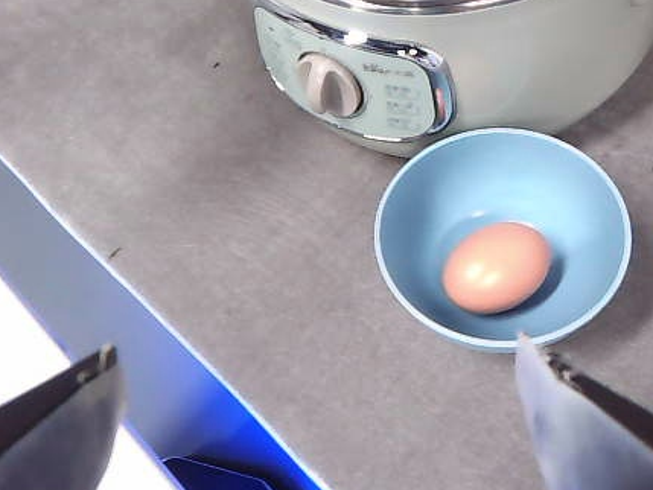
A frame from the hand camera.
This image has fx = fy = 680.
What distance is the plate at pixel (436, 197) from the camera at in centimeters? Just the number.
37.2
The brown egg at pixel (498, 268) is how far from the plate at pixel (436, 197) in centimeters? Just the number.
5.7
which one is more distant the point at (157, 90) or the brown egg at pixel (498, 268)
point at (157, 90)
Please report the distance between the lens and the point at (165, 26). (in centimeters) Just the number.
51.6
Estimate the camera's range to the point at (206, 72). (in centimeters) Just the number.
48.8
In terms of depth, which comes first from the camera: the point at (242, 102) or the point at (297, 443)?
point at (297, 443)
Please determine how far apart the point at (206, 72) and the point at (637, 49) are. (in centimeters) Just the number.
28.0
